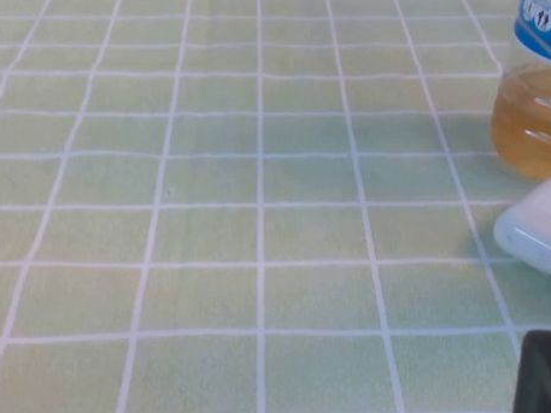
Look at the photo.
camera range to the spot at (336, 139) = 38.2 centimeters
the spot at (116, 183) ↔ the spot at (129, 95) distance = 8.0 centimeters
the spot at (365, 40) depth = 46.7 centimeters
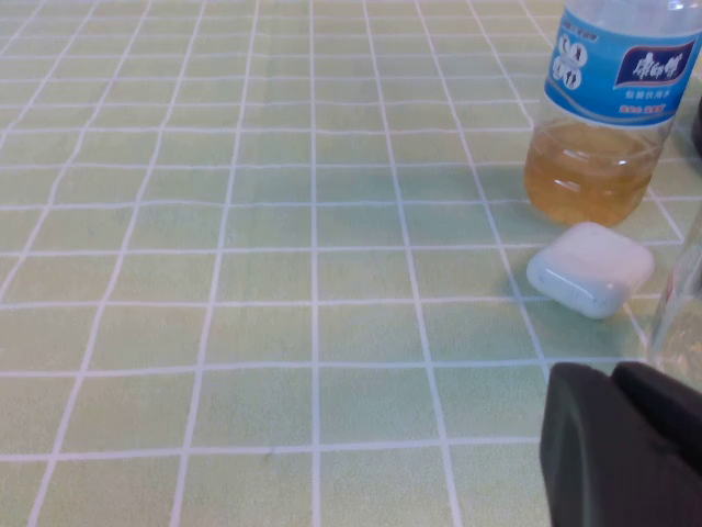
camera range to the white earbud case at pixel (591, 267) = 30.1 centimeters
the white earbud case at pixel (591, 267) ↔ the spot at (626, 220) distance = 7.6 centimeters
the spot at (626, 220) depth = 36.0 centimeters
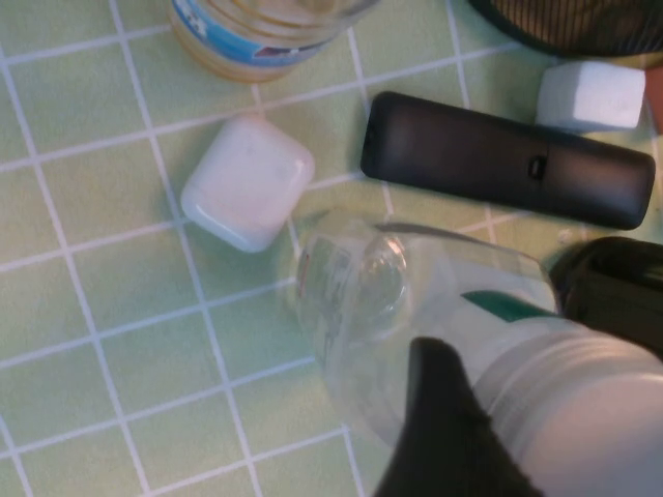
camera range to the spot at (299, 156) = 26.5 centimeters
the white earbud case at pixel (250, 181) ↔ the spot at (300, 152) distance = 2.5 centimeters
the white earbud case at pixel (250, 181) depth = 26.1 centimeters
